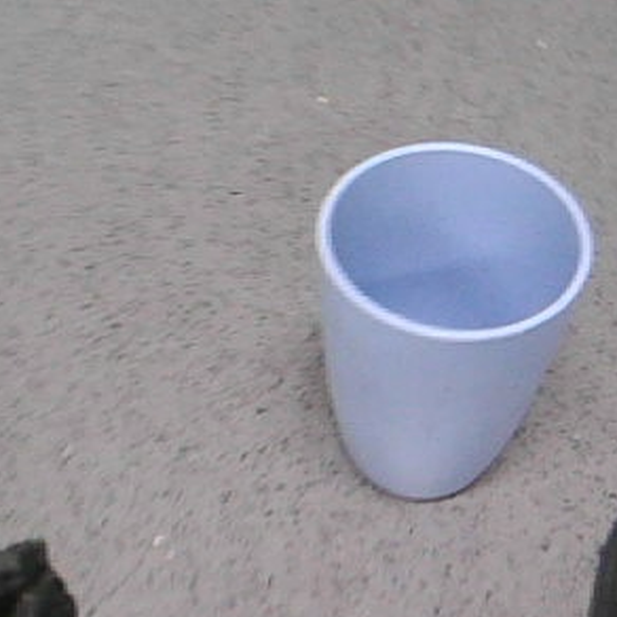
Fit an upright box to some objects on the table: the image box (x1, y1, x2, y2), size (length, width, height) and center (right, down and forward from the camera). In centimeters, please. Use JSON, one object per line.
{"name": "light blue cup", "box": [317, 142, 594, 499], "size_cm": [7.7, 7.6, 10.7], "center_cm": [4.1, 1.5, 33.4]}

